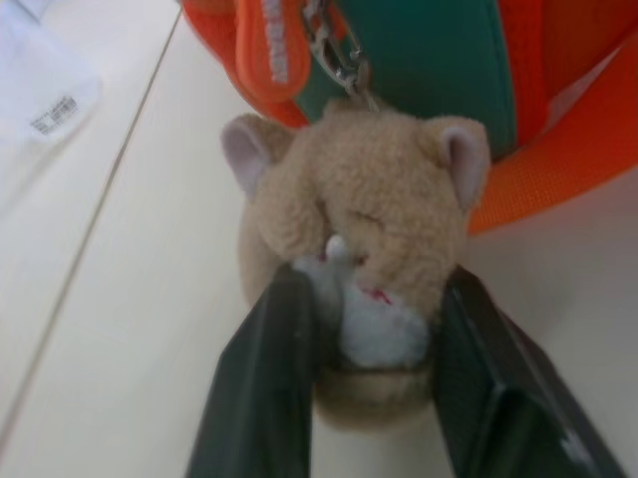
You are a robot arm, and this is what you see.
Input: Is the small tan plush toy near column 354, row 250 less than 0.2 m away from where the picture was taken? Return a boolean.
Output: true
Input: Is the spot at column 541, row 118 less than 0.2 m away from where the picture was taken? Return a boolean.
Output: true
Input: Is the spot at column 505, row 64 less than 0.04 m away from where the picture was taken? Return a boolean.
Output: false
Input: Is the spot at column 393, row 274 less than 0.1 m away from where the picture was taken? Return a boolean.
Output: true
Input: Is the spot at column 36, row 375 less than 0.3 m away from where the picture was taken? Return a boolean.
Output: true
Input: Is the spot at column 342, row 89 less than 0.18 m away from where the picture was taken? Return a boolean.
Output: true
